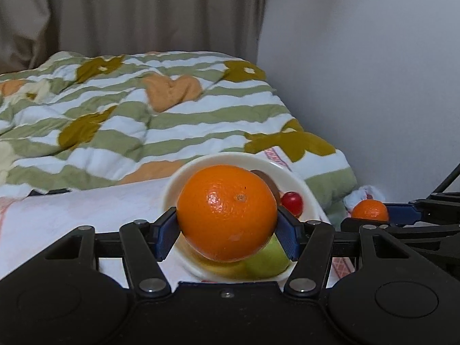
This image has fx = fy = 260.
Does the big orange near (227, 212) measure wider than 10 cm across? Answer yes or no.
No.
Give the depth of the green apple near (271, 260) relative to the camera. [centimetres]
24.3 cm.
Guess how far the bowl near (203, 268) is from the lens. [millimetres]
248 mm.
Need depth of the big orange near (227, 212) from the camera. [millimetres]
121 mm.
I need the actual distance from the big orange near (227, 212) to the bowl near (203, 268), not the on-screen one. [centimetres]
15.8 cm.
